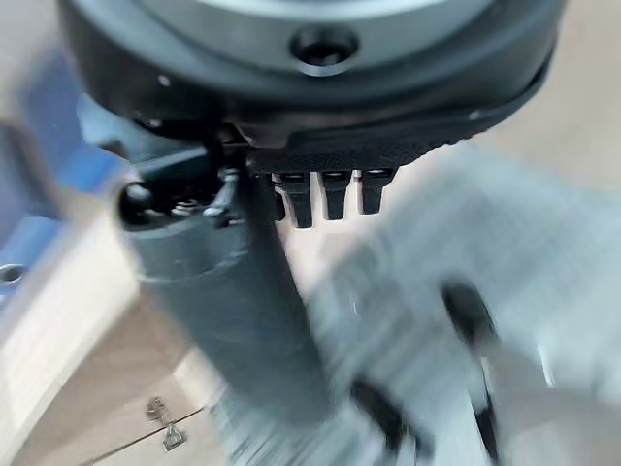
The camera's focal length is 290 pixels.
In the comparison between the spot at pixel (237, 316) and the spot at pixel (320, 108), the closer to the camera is the spot at pixel (320, 108).
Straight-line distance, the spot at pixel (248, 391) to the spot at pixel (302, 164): 3.1 inches.
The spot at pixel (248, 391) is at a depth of 4.0 inches.
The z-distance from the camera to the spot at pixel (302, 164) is 2.7 inches.
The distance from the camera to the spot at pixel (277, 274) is 2.9 inches.
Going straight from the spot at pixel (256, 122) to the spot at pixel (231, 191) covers 0.6 inches.
